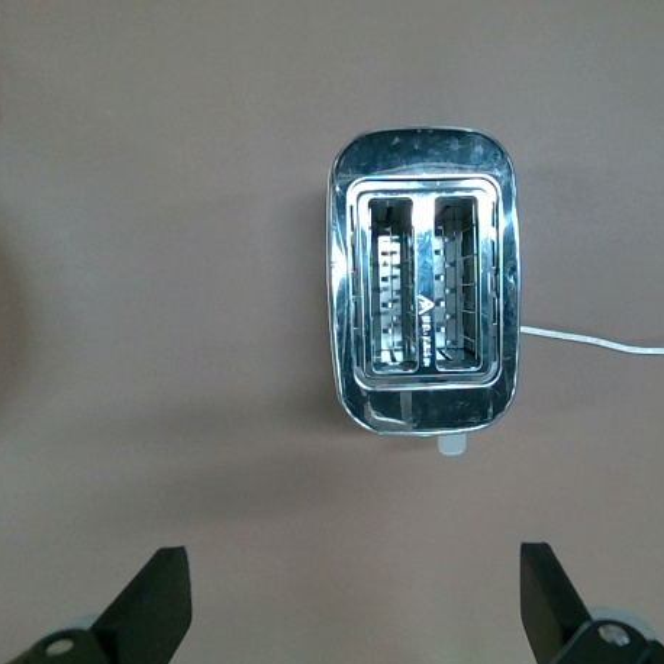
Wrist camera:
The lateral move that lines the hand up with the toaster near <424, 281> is 3.9 centimetres right.
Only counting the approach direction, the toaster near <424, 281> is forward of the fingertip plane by 30.0 centimetres.
